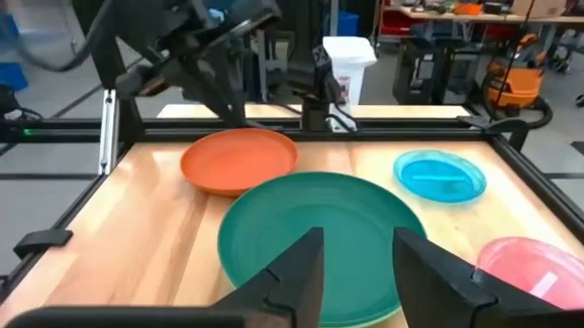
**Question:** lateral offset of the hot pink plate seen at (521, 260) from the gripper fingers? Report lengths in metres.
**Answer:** right: 0.241

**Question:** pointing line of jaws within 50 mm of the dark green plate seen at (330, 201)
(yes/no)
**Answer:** No

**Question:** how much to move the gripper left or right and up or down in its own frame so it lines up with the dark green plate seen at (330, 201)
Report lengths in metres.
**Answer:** left: 0.002, then down: 0.133

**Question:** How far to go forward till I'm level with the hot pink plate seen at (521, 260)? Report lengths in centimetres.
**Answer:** 25.9

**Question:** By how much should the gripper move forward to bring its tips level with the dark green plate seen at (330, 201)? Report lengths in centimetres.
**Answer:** 34.0

